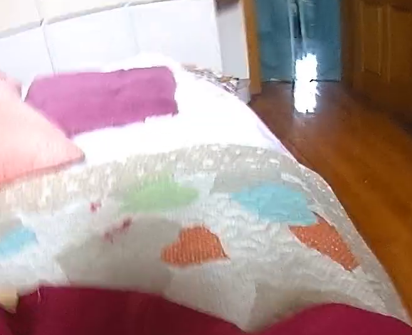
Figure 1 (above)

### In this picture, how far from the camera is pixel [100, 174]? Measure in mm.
533 mm.

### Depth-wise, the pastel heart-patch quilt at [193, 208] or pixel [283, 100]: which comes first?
The pastel heart-patch quilt at [193, 208].

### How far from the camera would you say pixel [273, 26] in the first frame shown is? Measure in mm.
2871 mm.

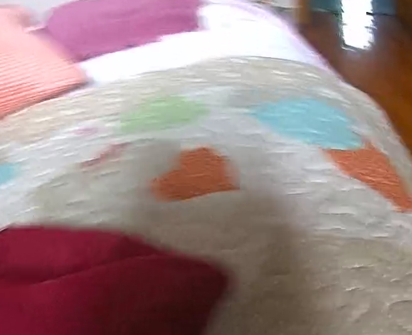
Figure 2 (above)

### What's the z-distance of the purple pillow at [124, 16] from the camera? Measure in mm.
702 mm.

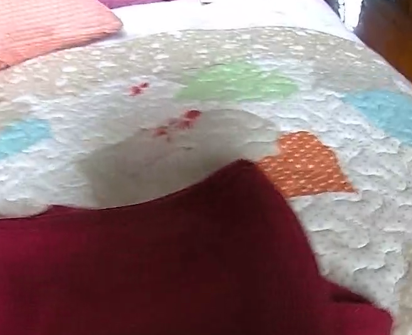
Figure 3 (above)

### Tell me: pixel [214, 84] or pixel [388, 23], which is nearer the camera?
Pixel [214, 84].

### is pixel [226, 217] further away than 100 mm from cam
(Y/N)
Y.

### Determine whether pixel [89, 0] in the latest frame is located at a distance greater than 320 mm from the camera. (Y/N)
Y.

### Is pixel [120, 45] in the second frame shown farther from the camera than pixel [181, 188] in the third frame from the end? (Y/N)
Y.

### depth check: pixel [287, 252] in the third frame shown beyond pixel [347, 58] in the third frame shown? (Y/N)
N.

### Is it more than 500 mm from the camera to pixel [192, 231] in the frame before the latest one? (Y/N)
N.

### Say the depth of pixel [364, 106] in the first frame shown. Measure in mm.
2597 mm.

